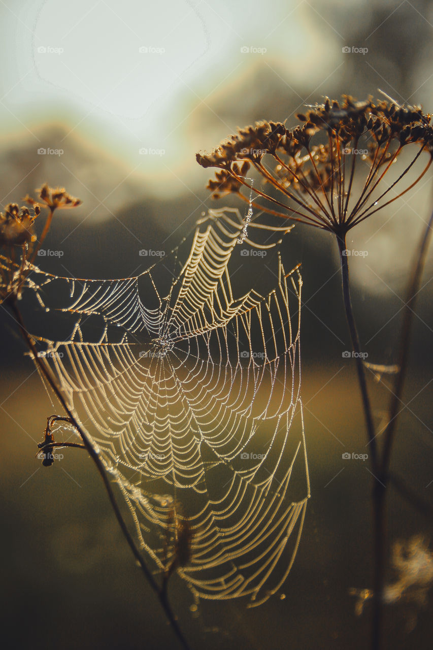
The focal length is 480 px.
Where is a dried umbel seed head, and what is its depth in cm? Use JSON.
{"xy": [54, 198], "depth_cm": 28.5}
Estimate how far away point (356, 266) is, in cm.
41.8
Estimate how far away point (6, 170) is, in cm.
37.4
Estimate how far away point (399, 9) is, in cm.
42.3
